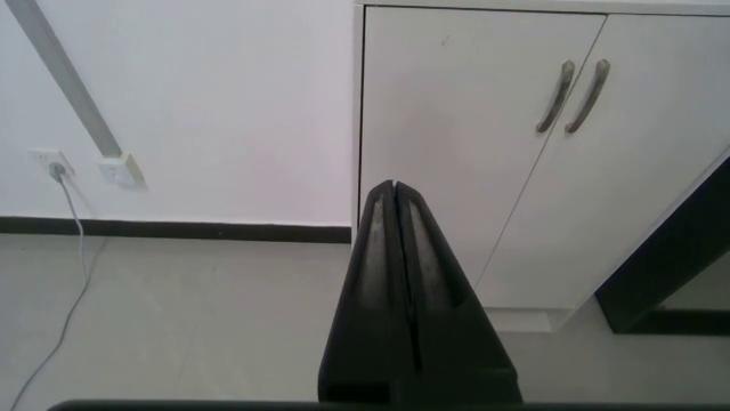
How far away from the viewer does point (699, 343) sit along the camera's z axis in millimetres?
1065

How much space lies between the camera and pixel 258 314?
106.3cm

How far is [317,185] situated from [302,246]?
259 millimetres

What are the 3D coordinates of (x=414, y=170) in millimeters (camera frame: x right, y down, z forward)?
(79, -59, 578)

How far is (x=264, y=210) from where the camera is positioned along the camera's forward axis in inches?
44.01

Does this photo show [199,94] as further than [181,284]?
No

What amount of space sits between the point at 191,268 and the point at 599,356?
121.1 centimetres

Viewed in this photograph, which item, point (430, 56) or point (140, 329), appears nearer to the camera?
point (430, 56)

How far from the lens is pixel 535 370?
100.2 centimetres

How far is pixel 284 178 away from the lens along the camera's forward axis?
1.017m

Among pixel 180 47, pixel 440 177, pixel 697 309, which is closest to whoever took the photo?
pixel 440 177

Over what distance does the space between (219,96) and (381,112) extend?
0.504 m

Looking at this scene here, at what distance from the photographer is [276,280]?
44.49 inches

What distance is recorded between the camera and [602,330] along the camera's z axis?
3.533 ft

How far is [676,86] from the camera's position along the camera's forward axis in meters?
0.478

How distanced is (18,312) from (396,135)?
120.5cm

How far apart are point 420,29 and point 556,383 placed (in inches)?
38.62

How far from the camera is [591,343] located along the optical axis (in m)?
1.053

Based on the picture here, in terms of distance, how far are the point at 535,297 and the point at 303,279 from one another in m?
0.642

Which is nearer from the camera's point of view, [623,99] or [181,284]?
[623,99]

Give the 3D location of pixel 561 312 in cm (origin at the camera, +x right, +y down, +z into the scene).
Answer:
(52.6, 27.3, 98.5)

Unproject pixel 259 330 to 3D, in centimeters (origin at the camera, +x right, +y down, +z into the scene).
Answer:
(-28.7, 33.6, 103.5)

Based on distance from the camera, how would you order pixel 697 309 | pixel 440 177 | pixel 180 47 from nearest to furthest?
1. pixel 440 177
2. pixel 180 47
3. pixel 697 309
